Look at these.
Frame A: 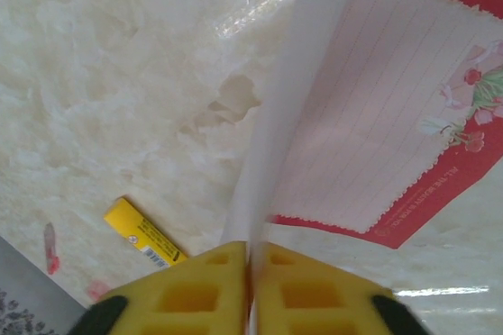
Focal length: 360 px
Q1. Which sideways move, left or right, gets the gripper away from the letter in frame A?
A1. Left.

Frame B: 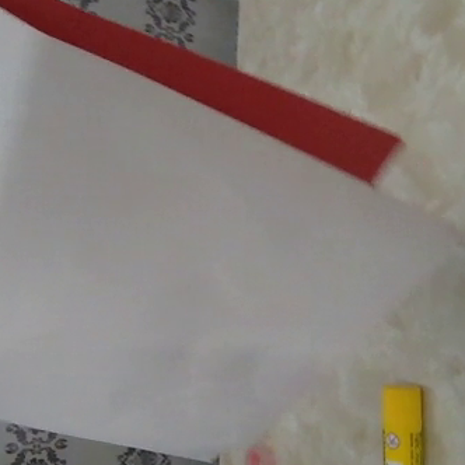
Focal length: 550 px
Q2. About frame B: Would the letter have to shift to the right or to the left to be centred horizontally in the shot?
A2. Right.

